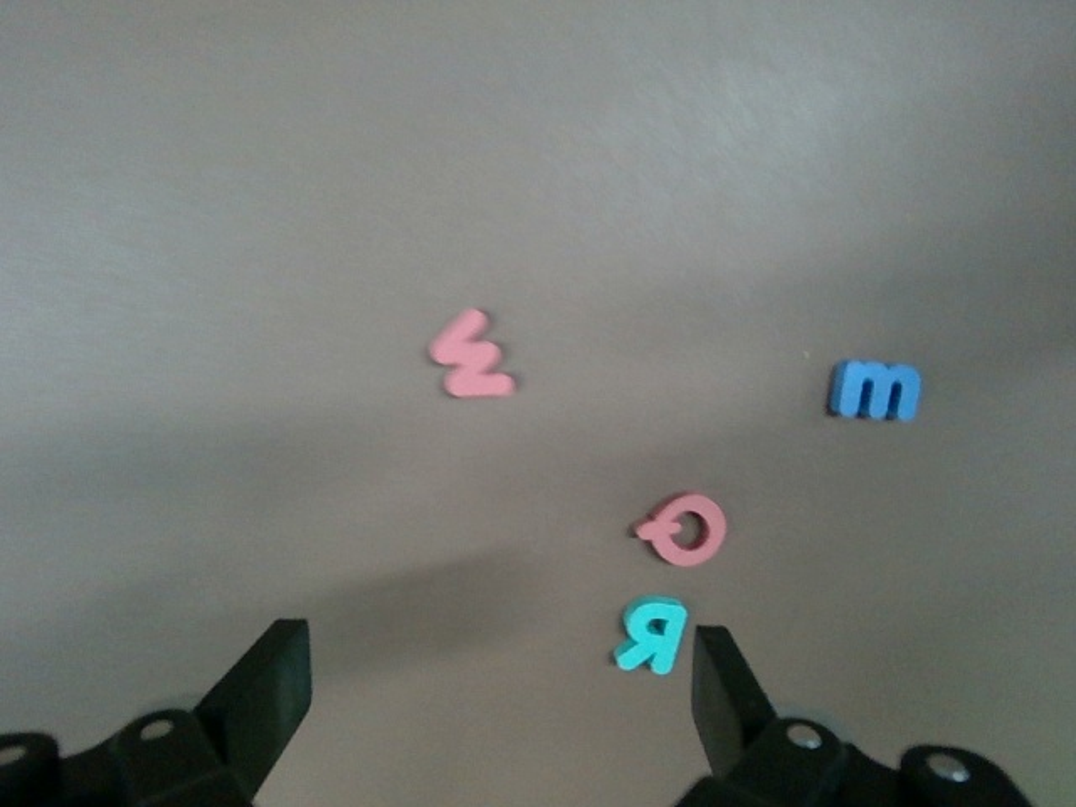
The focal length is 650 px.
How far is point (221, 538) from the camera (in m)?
0.265
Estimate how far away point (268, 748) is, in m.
0.130
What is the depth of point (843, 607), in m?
0.305
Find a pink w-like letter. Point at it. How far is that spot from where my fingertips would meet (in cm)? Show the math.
Where the fingertips would meet: pixel (502, 657), depth: about 16.4 cm
Pink w-like letter: pixel (473, 353), depth: about 25.5 cm
Ahead = object depth - fingertip depth = 25.5 - 16.4 = 9.1 cm
Right of the fingertips: about -1.7 cm
Down from the fingertips: about -8.4 cm
Distance = sqrt(ahead^2 + right^2 + down^2) = sqrt(9.1^2 + (-1.7)^2 + (-8.4)^2) = 12.5 cm
